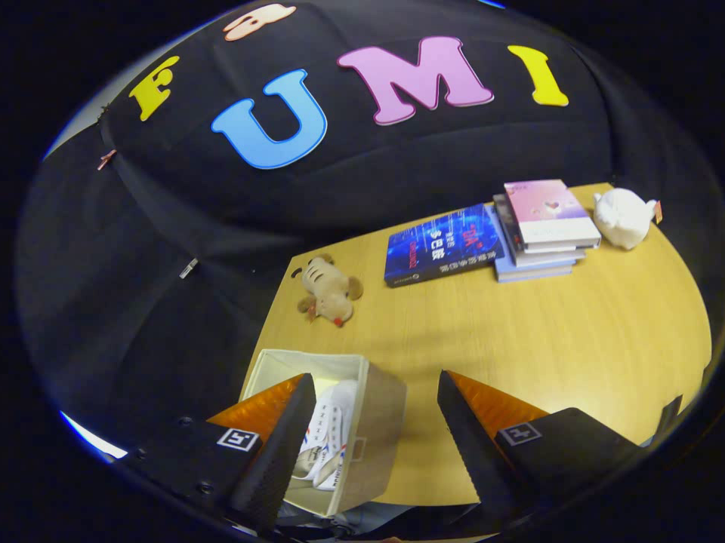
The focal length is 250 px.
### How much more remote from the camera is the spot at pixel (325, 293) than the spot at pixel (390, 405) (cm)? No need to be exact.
27 centimetres

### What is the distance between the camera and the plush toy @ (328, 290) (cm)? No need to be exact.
58 centimetres

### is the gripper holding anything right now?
no, nothing between its fingers

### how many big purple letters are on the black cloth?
just one

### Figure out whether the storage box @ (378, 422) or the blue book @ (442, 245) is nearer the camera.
the storage box

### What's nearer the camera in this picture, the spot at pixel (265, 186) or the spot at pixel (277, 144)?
the spot at pixel (277, 144)

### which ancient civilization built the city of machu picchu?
the inca

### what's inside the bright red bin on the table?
the bin is off-white, not red; it has white packets with some printing

